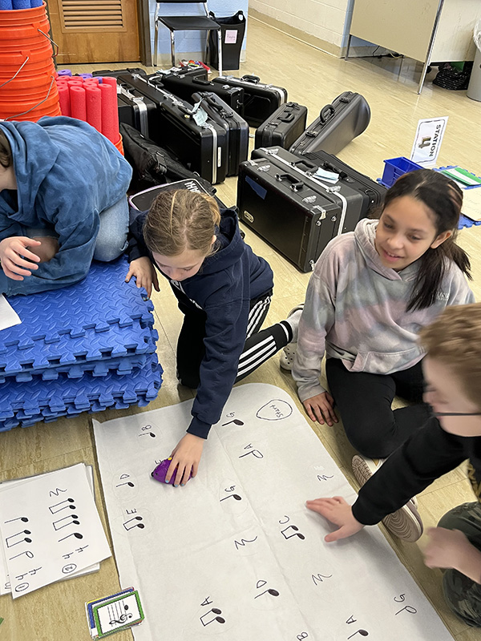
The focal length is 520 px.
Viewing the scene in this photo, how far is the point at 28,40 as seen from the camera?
1.92 metres

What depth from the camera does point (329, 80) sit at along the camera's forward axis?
4090mm

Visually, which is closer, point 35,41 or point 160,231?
point 160,231

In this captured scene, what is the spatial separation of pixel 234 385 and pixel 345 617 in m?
0.64

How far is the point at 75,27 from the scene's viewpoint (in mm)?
3832

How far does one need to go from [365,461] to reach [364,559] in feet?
0.71

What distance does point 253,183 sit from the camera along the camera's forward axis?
2.06m

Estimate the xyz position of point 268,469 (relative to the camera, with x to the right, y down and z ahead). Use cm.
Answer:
(7, 35, 123)

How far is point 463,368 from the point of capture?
629 mm

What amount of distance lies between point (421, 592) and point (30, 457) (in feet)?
2.95

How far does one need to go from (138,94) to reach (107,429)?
2.04 meters

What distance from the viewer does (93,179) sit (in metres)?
1.22

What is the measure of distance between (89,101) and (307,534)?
182cm

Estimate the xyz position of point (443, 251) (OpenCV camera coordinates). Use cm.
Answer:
(46, -15, 118)

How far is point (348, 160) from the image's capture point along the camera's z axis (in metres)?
2.80

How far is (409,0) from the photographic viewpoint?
3.82m

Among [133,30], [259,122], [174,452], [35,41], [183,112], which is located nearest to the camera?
[174,452]

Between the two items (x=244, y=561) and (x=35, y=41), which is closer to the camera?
(x=244, y=561)

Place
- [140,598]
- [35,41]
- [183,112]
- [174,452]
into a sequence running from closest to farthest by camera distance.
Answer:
[140,598] → [174,452] → [35,41] → [183,112]

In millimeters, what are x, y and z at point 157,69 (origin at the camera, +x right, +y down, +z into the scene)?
(-643, -1949, 4047)

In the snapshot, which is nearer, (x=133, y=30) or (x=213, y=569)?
(x=213, y=569)

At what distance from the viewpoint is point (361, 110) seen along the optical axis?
278 cm

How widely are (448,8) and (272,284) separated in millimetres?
3342
